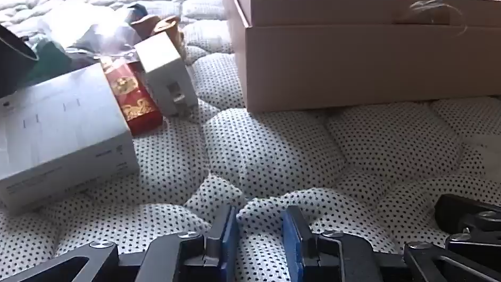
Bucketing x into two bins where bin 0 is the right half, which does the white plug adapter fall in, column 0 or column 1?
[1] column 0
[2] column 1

[2] column 1

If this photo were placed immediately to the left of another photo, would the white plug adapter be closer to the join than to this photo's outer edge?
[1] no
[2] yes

[1] no

